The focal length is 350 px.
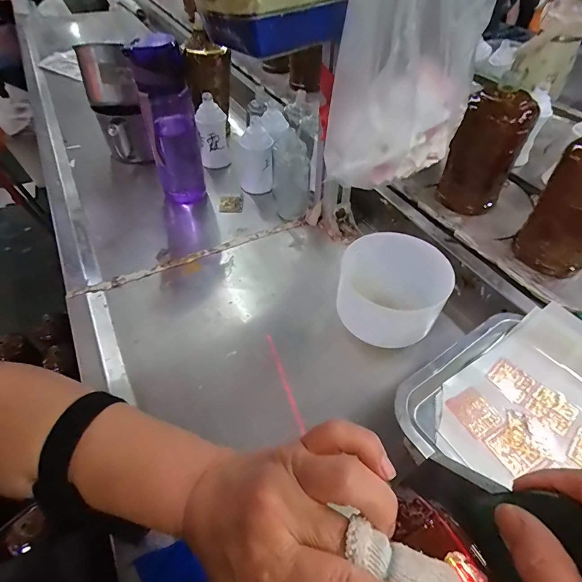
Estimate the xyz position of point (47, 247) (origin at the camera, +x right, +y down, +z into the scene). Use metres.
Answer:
(-0.932, -0.168, 1.354)

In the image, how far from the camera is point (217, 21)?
326mm

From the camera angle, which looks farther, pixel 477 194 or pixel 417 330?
pixel 477 194

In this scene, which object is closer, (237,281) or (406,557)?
(406,557)

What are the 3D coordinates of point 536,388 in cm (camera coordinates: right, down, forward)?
(23.4, 9.3, 33.7)

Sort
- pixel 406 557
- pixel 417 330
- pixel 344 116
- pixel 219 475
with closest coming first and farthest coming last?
1. pixel 406 557
2. pixel 219 475
3. pixel 344 116
4. pixel 417 330

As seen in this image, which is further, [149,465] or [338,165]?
[338,165]

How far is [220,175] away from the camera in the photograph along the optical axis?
0.663 metres

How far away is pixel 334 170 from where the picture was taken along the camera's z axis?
0.336m

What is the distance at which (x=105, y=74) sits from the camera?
540 mm

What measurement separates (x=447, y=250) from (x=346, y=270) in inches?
6.26

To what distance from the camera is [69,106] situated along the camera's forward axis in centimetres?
74.1

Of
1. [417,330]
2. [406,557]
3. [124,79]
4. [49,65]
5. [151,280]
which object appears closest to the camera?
[406,557]

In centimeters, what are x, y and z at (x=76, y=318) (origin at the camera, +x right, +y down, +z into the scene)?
(-26.8, 3.4, 44.3)

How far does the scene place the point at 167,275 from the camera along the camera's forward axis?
0.486m

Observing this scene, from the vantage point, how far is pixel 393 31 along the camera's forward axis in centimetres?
27.2

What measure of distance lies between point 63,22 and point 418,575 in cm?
163.2

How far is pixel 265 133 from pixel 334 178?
0.263 m

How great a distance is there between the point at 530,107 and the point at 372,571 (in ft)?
1.749

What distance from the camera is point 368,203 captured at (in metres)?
0.578

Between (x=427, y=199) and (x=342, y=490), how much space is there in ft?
1.627

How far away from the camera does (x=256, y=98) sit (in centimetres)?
61.9
